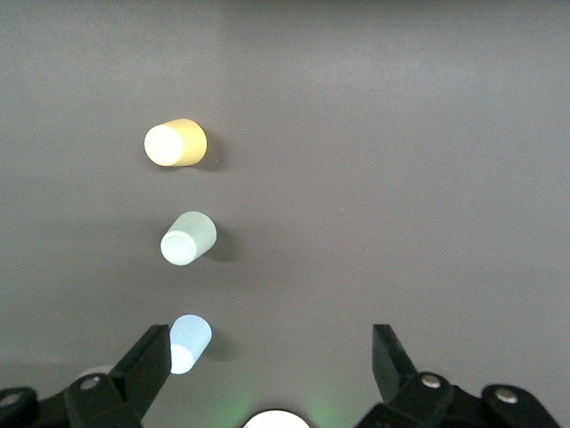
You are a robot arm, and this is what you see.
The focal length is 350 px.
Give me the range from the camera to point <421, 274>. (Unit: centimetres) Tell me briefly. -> The camera sees point <421, 274> at a depth of 60.8 centimetres.
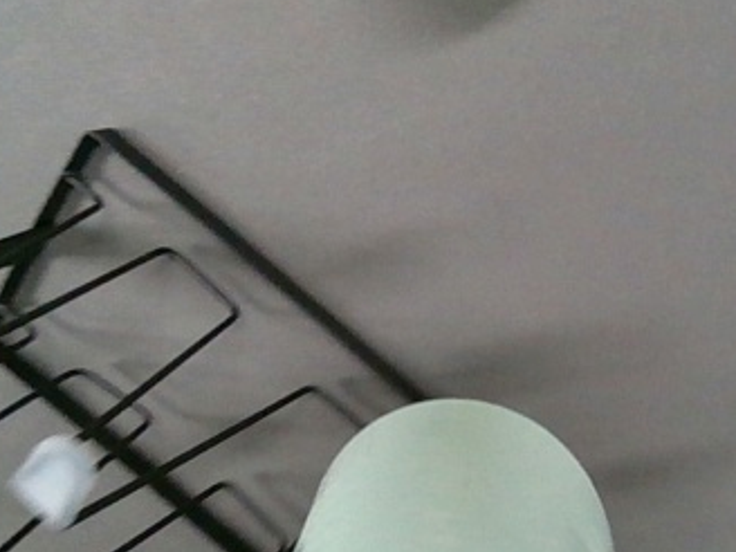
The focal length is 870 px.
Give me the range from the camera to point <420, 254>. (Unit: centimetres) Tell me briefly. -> The camera sees point <420, 254> at a depth of 36.4 centimetres.
